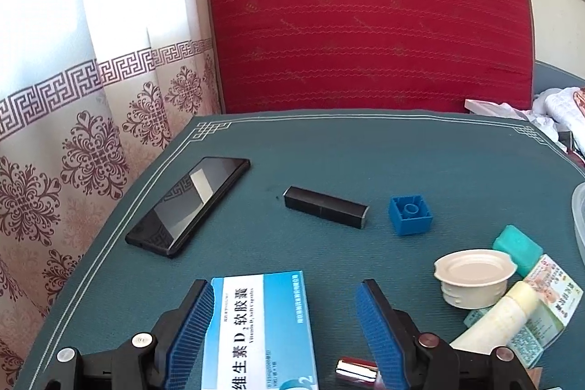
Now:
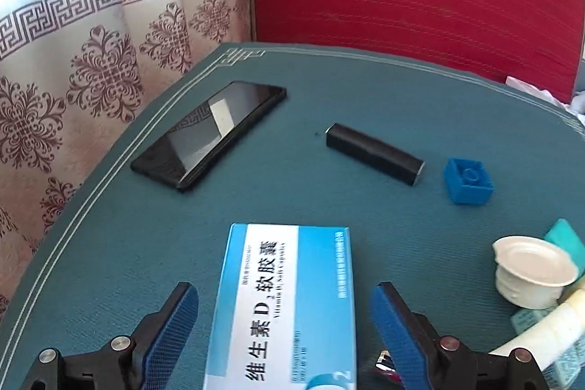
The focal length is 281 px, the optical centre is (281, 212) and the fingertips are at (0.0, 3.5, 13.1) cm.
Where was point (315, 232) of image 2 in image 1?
[276, 277]
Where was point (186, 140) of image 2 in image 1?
[171, 211]
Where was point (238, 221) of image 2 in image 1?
[217, 276]
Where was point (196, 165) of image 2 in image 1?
[182, 233]
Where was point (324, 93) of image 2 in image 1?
[282, 158]
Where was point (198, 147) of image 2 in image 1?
[182, 217]
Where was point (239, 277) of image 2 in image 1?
[220, 316]
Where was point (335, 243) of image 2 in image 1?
[292, 283]
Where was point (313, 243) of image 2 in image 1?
[275, 285]
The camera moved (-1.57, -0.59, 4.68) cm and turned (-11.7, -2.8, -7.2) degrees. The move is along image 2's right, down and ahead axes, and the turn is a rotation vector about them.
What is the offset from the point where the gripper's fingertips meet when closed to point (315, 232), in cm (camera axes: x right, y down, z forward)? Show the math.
Same point in image 1: (276, 277)
Lens distortion: small
Without the rotation = (276, 277) rotated by (11.7, 2.8, 7.2) degrees = (285, 218)
Shift in x = 285 - 315 = -30 px
Pixels from centre = 285 - 281 = 4 px
Depth = (focal length * move right - pixels from centre * move ahead) / shift = (281 * (-1.57) - 4 * 4.68) / (-30) = (-441.17 - 18.72) / (-30) = -459.89 / (-30) = 15.3 cm
Right of the camera = (x - centre x) * depth / focal length = (315 - 281) * 15.3 / 281 = 1.9 cm
Down from the camera = (y - centre y) * depth / focal length = (232 - 212) * 15.3 / 281 = 1.1 cm
From the fingertips = (right, down, depth) - fingertips = (1.9, 1.1, 15.3) - (0.0, 3.5, 13.1) = (1.9, -2.4, 2.2) cm
Between the fingers? no
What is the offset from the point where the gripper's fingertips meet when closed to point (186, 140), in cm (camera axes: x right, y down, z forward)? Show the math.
Same point in image 1: (171, 211)
Lens distortion: small
Without the rotation = (171, 211) rotated by (11.7, 2.8, 7.2) degrees = (188, 140)
Shift in x = 188 - 186 = 2 px, too small to triangulate
Estimated depth ≈ 23.6 cm
Right of the camera ≈ -8.5 cm
Down from the camera ≈ -6.5 cm
From the fingertips = (right, down, depth) - fingertips = (-8.5, -6.5, 23.6) - (0.0, 3.5, 13.1) = (-8.5, -10.0, 10.5) cm
Between the fingers? no
